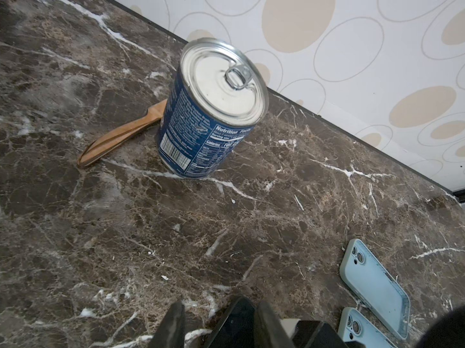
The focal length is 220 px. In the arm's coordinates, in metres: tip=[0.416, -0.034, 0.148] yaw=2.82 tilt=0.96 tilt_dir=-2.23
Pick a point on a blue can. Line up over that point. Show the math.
Blue can: at (210, 110)
Where the gripper would land: (155, 304)
Error right in the picture ≈ 0.005 m
Error up in the picture ≈ 0.130 m
Picture right, in the arm's axes = (cos(yaw), sin(yaw)) = (cos(2.82), sin(2.82)) = (-0.949, 0.316)
Picture up, in the arm's axes = (-sin(yaw), cos(yaw)) = (-0.316, -0.949)
Move = error right * picture right + error up * picture up = 0.005 * (-0.949, 0.316) + 0.130 * (-0.316, -0.949) = (-0.046, -0.122) m
Goal = tip + move = (0.416, -0.034) + (-0.046, -0.122) = (0.370, -0.156) m
Distance to move = sqrt((-0.046)^2 + (-0.122)^2) = 0.130 m
Lined up to begin with (within 0.02 m)? 0.130 >= 0.02, so no
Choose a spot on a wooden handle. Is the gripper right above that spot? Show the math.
Wooden handle: at (120, 137)
Where the gripper would land: (155, 304)
Error right in the picture ≈ -0.058 m
Error up in the picture ≈ 0.157 m
Picture right, in the arm's axes = (cos(yaw), sin(yaw)) = (cos(2.82), sin(2.82)) = (-0.949, 0.316)
Picture up, in the arm's axes = (-sin(yaw), cos(yaw)) = (-0.316, -0.949)
Move = error right * picture right + error up * picture up = -0.058 * (-0.949, 0.316) + 0.157 * (-0.316, -0.949) = (0.005, -0.167) m
Goal = tip + move = (0.416, -0.034) + (0.005, -0.167) = (0.421, -0.201) m
Distance to move = sqrt(0.005^2 + (-0.167)^2) = 0.167 m
Lined up (within 0.02 m)? 0.167 >= 0.02, so no
